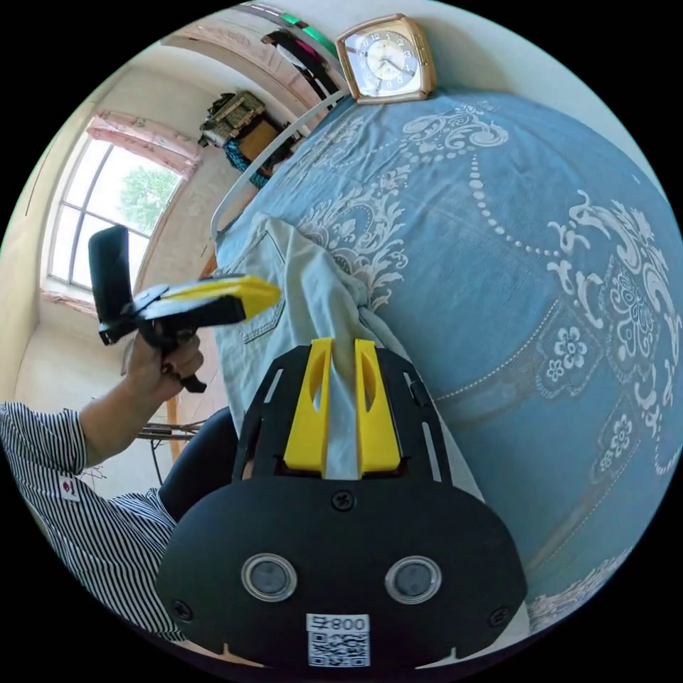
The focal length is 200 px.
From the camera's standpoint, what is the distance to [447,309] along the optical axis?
0.28 meters

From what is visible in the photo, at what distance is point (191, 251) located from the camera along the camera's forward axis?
3212 millimetres

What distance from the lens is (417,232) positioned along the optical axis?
0.34m

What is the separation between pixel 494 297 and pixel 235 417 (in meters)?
0.62

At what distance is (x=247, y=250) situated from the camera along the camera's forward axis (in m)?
0.59

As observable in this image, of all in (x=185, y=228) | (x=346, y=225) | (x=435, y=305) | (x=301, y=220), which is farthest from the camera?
(x=185, y=228)

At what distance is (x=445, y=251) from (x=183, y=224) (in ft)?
15.47

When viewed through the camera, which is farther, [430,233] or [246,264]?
[246,264]

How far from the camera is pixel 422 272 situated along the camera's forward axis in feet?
1.05

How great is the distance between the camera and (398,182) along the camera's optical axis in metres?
0.38

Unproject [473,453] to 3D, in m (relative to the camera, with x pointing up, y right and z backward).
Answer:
(-0.146, 0.178, -0.221)

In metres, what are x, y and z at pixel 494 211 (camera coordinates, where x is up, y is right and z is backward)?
(0.249, 0.273, -0.252)

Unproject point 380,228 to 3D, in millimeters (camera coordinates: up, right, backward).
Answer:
(259, 77, -388)

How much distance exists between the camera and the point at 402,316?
0.33 meters

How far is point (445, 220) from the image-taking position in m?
0.31

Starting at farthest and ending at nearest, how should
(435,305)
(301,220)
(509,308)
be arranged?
1. (301,220)
2. (435,305)
3. (509,308)

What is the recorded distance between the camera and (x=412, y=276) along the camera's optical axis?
12.98 inches

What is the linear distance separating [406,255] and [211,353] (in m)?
3.28

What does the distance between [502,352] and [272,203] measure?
40.57 inches

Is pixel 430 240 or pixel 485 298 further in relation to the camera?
pixel 430 240

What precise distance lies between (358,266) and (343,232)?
5.17 inches

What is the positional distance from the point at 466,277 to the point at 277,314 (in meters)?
0.41

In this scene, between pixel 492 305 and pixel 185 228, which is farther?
pixel 185 228
